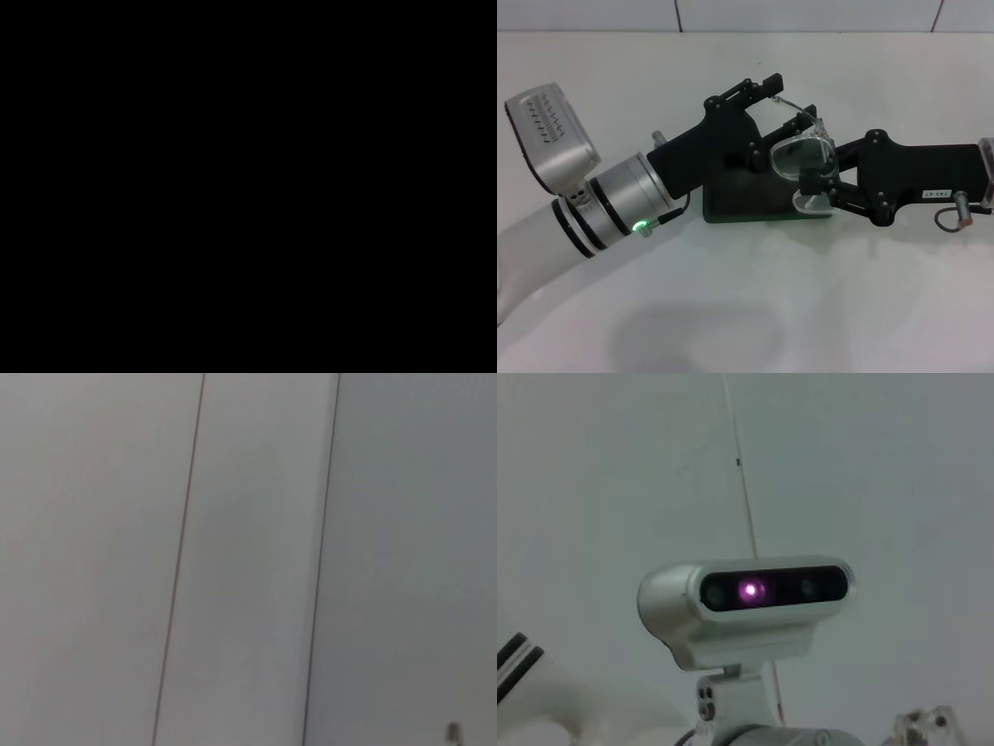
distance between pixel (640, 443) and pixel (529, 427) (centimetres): 9
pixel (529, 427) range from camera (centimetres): 68
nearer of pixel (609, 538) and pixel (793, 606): pixel (793, 606)
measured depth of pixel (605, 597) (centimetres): 70
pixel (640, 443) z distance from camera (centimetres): 69
